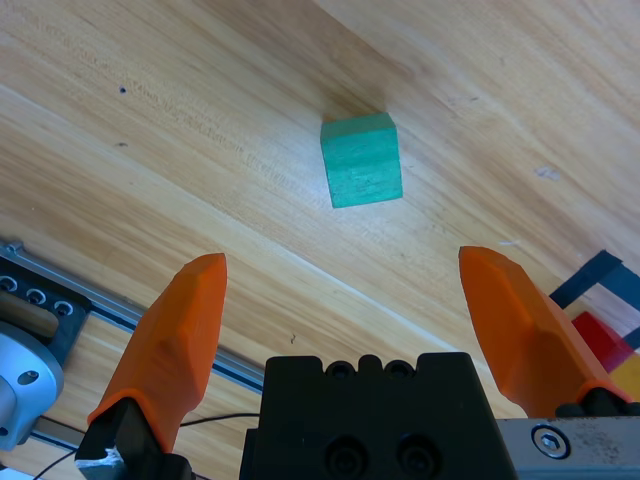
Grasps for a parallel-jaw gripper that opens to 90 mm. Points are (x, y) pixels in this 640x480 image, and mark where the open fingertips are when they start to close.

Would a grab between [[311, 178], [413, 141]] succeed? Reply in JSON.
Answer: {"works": true}

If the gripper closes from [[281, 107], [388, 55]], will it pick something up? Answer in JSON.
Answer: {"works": false, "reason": "misses"}

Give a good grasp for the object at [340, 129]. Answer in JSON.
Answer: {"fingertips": [[309, 162], [411, 144]]}

